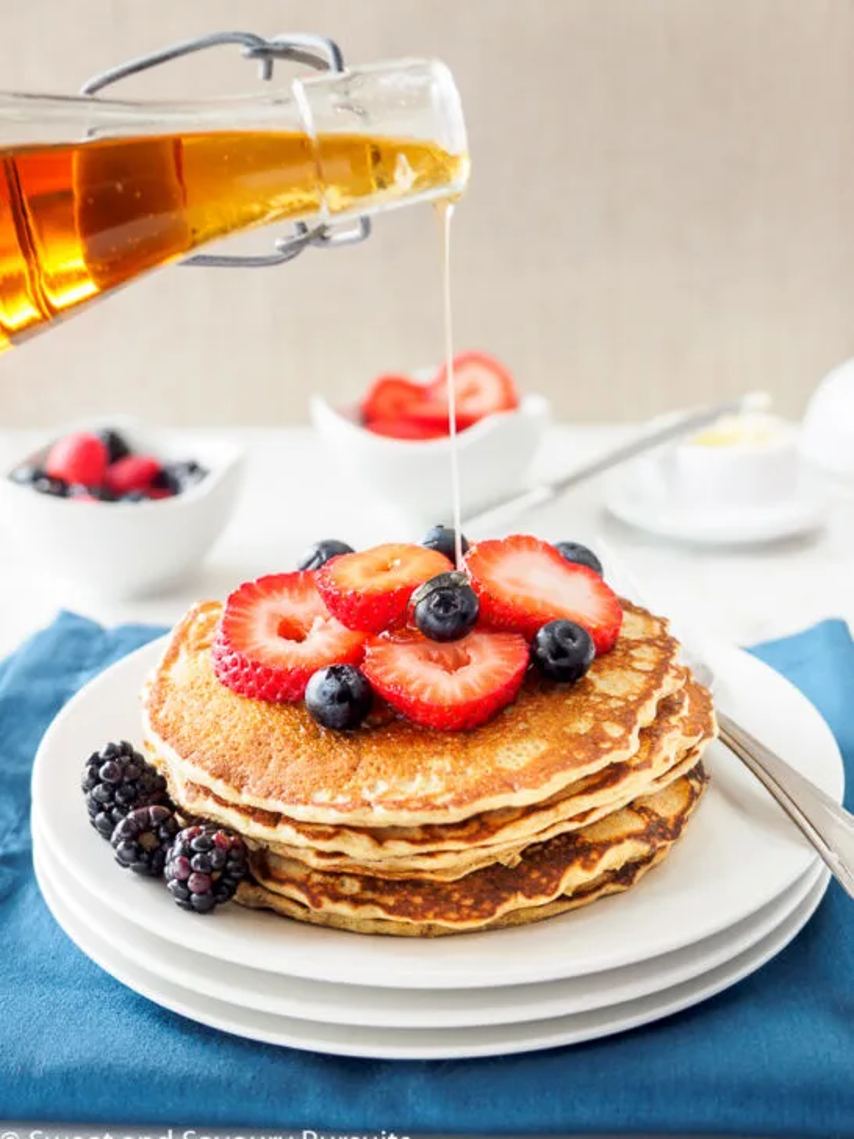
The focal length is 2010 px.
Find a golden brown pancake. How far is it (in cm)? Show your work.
Position in the image: (477, 831)
Opposite edges: (191, 812), (698, 756)
Size in the image = sqrt((698 - 191)^2 + (812 - 756)^2) = 510 px
Physical size ≈ 13.2 cm
Distance = focal length * physical size / size in the image = 2010 * 13.2 / 510 = 52.0 cm
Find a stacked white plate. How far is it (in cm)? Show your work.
Position in the image: (452, 977)
Opposite edges: (64, 927), (821, 895)
Size in the image = sqrt((821 - 64)^2 + (927 - 895)^2) = 758 px
Physical size ≈ 19.2 cm
Distance = focal length * physical size / size in the image = 2010 * 19.2 / 758 = 50.9 cm
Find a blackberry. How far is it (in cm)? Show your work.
Position in the image: (119, 786)
Opposite edges: (93, 825), (141, 756)
Size in the image = sqrt((141 - 93)^2 + (825 - 756)^2) = 84 px
Physical size ≈ 2.3 cm
Distance = focal length * physical size / size in the image = 2010 * 2.3 / 84 = 55.0 cm
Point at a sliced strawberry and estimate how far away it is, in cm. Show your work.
Position in the image: (448, 676)
Opposite edges: (368, 676), (524, 675)
Size in the image = sqrt((524 - 368)^2 + (676 - 675)^2) = 156 px
Physical size ≈ 4.3 cm
Distance = focal length * physical size / size in the image = 2010 * 4.3 / 156 = 55.4 cm
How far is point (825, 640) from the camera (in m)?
0.704
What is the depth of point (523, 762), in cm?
52.9
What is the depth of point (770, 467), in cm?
87.6
